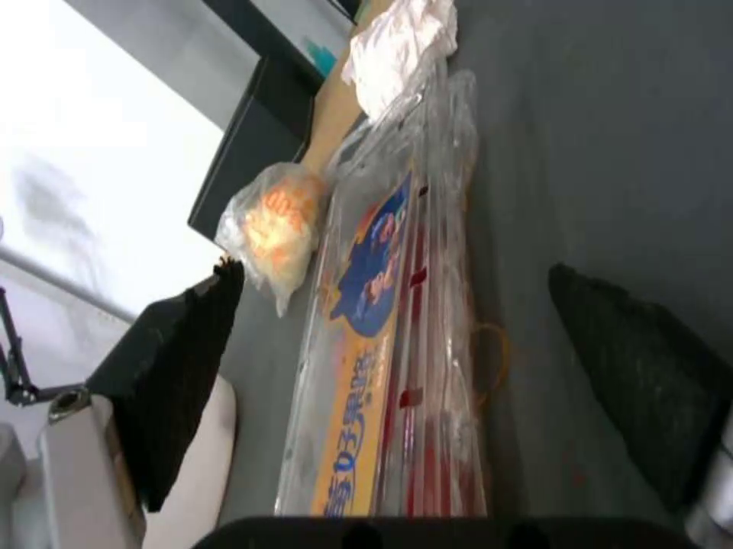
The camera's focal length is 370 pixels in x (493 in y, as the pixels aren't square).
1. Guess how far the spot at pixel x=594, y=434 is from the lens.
approximately 11.0 cm
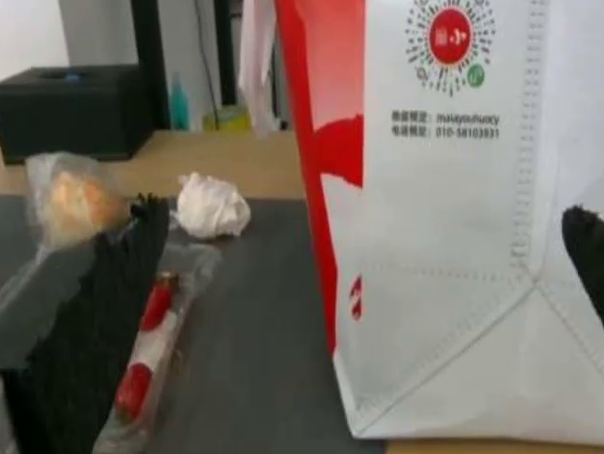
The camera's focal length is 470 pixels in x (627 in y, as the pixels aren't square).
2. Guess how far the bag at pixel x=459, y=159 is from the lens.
approximately 26.1 cm
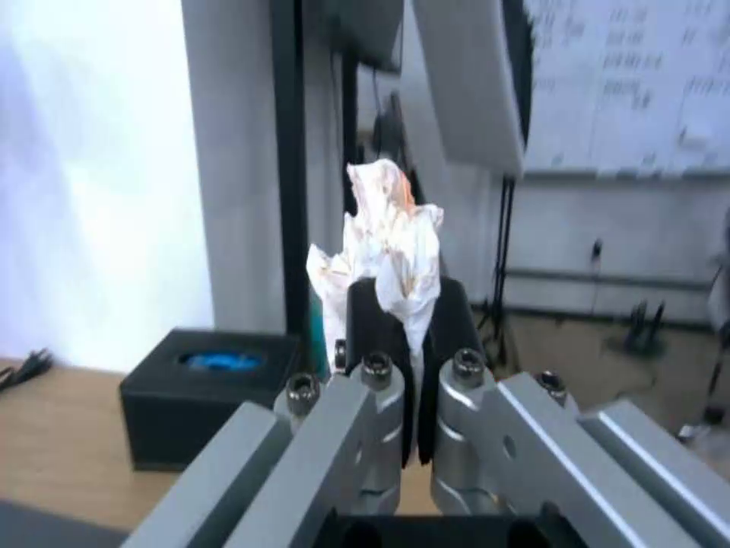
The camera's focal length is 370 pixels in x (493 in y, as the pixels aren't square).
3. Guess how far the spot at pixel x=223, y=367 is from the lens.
approximately 48.2 cm
